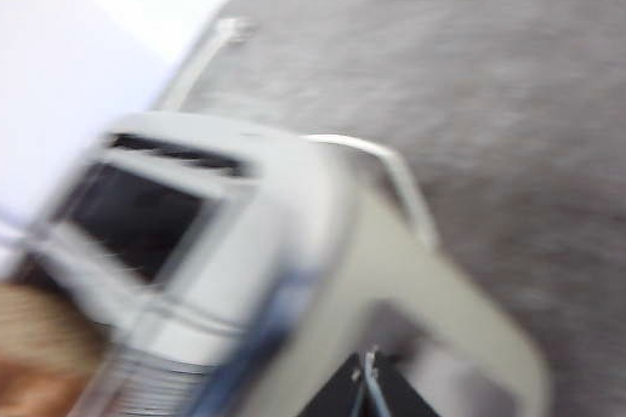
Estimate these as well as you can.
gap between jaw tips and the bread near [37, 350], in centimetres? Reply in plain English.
Measured at the fingertips, my distance to the bread near [37, 350] is 12.6 centimetres.

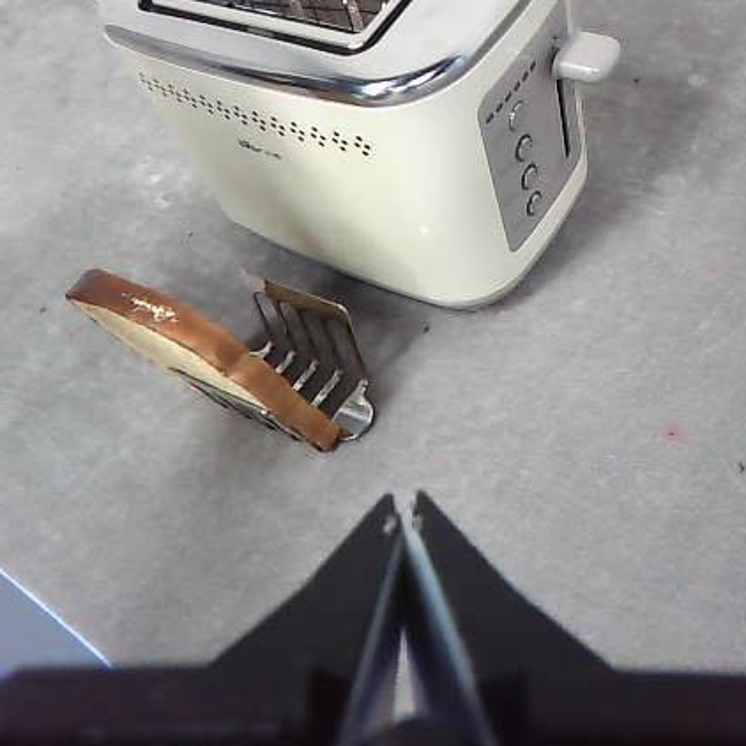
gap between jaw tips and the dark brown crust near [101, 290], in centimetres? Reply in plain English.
Measured at the fingertips, my distance to the dark brown crust near [101, 290] is 28.5 centimetres.

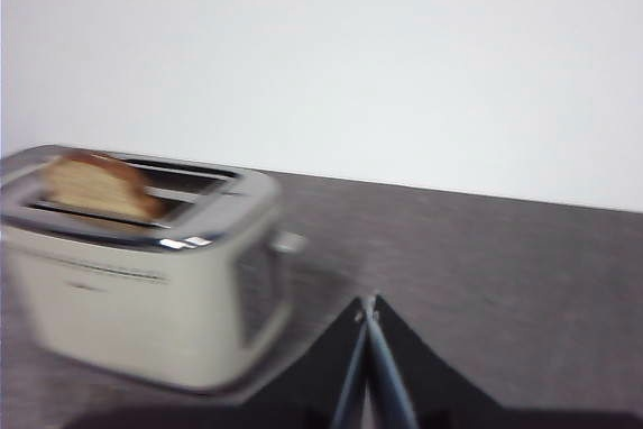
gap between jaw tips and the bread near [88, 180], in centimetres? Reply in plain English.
Measured at the fingertips, my distance to the bread near [88, 180] is 40.1 centimetres.

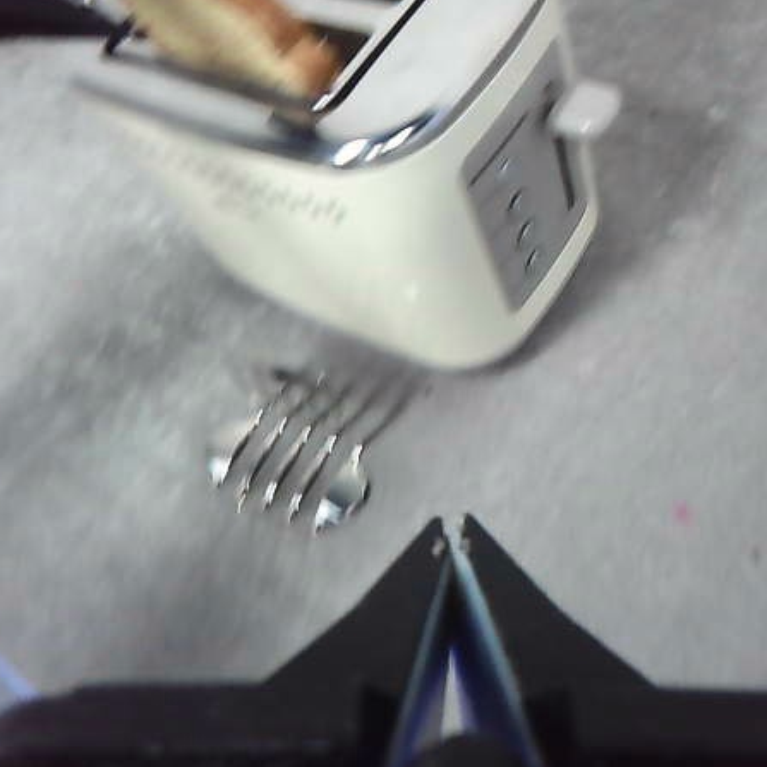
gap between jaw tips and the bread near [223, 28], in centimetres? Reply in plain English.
Measured at the fingertips, my distance to the bread near [223, 28] is 28.9 centimetres.

